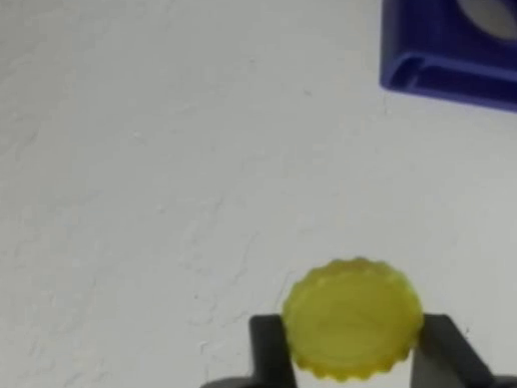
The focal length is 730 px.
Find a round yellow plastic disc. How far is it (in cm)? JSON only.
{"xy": [352, 308], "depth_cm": 16.7}
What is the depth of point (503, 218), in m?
0.547
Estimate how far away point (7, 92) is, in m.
0.262
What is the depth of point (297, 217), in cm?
37.2
